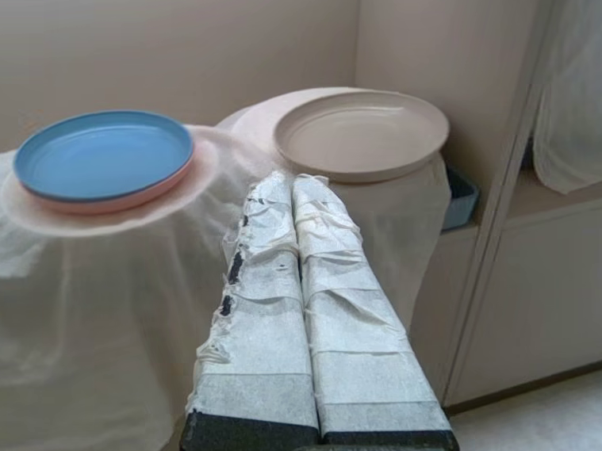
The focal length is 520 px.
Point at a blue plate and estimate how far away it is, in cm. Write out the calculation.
Position in the image: (104, 154)
Endpoints: (14, 170), (191, 141)
Span in the image = sqrt((191 - 14)**2 + (170 - 141)**2) = 179 px
Real span ~ 19.6 cm
Depth = focal length * real span / span in the image = 520 * 19.6 / 179 = 56.9 cm
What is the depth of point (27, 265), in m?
0.49
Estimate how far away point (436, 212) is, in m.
0.56
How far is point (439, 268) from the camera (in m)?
0.62
